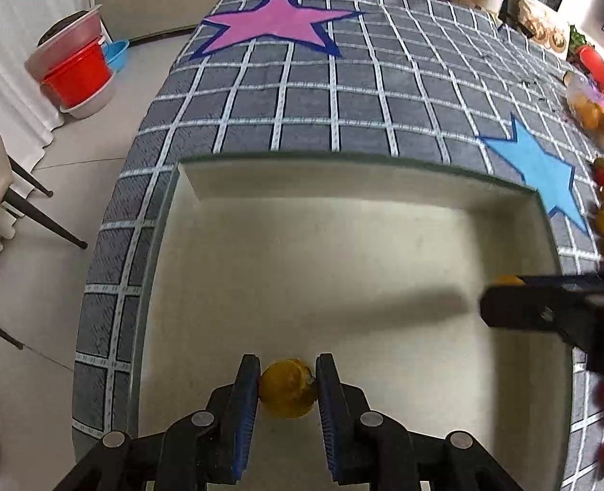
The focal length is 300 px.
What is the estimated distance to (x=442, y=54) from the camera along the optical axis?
25.9 centimetres

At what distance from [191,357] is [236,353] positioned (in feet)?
0.078

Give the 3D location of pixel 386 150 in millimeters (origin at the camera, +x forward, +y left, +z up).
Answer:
(188, -57, 65)

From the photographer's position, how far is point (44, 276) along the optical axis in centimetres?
73.8

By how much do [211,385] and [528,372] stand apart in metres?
0.179

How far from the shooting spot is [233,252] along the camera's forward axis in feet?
0.506

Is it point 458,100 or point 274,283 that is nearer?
point 274,283

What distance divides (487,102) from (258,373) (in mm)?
303

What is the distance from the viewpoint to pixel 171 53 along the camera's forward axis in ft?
4.077

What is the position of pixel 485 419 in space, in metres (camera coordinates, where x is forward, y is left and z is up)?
(0.114, -0.100, -0.088)

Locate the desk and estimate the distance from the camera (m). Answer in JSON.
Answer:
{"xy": [333, 104], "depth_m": 0.208}

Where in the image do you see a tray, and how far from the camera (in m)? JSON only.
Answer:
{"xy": [381, 266], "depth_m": 0.150}

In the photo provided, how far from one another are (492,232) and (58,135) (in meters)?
1.715

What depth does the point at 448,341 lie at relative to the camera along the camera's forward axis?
13.3cm

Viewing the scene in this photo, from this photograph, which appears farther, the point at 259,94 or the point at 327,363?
the point at 259,94

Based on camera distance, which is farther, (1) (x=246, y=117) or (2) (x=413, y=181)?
(1) (x=246, y=117)

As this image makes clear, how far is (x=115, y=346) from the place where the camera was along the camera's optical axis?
0.133 m

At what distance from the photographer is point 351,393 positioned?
3.52 inches

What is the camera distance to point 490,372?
125 millimetres
